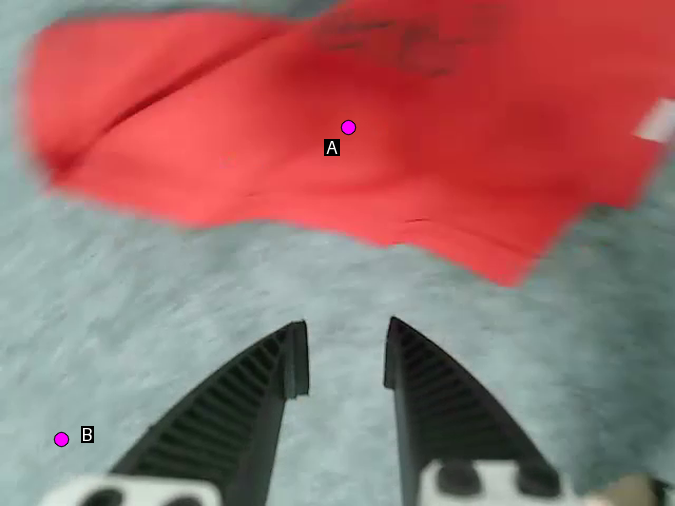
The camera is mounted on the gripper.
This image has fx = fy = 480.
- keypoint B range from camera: 10.3 inches
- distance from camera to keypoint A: 8.0 inches
